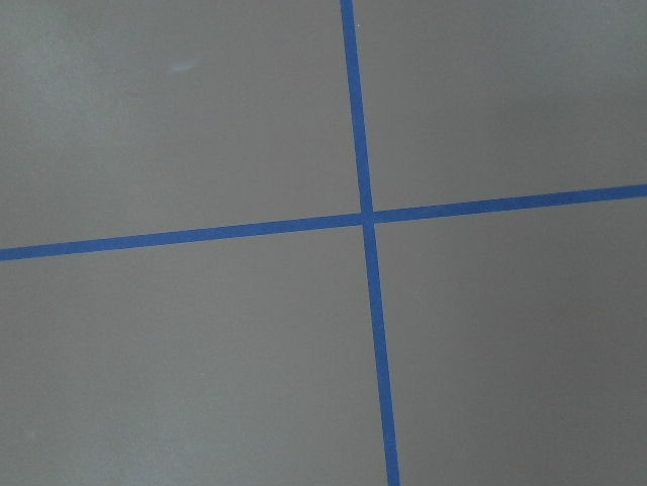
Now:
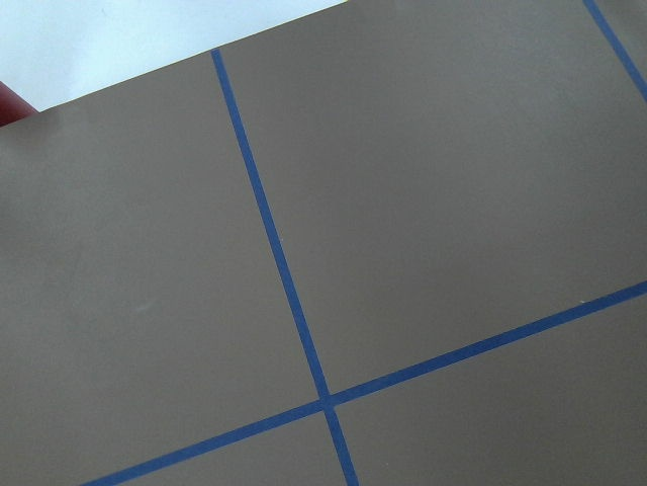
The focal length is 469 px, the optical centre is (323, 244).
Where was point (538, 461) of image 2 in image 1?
[569, 323]
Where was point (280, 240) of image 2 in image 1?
[356, 25]
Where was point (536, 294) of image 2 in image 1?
[627, 157]
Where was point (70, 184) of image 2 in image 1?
out of view
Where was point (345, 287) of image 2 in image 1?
[418, 98]
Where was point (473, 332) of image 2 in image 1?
[545, 182]
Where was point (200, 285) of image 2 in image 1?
[252, 56]
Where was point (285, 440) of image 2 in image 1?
[315, 245]
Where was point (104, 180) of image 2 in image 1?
out of view
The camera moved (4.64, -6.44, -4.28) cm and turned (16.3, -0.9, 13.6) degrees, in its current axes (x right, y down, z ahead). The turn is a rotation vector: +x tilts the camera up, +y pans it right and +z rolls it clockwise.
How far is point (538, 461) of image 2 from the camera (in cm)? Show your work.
Same point in image 1: (569, 323)
Lens distortion: small
Without the rotation = (569, 323) rotated by (-16.3, 0.9, -13.6) degrees = (627, 402)
Shift in x = 627 - 538 = 89 px
Pixels from centre = 627 - 323 = 304 px
Depth = (focal length × move right - pixels from centre × move ahead) / shift = (469 × 4.64 - 304 × (-4.28)) / 89 = (2176.16 - (-1301.12)) / 89 = 3477.28 / 89 = 39.1 cm
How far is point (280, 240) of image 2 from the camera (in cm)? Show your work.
Same point in image 1: (356, 25)
Lens distortion: small
Without the rotation = (356, 25) rotated by (-16.3, 0.9, -13.6) degrees = (327, 169)
Shift in y = 169 - 240 = -71 px
Pixels from centre = 169 - 244 = -75 px
Depth = (focal length × move down - pixels from centre × move ahead) / shift = (469 × (-6.44) - (-75) × (-4.28)) / (-71) = (-3020.36 - 321) / (-71) = -3341.36 / (-71) = 47.1 cm
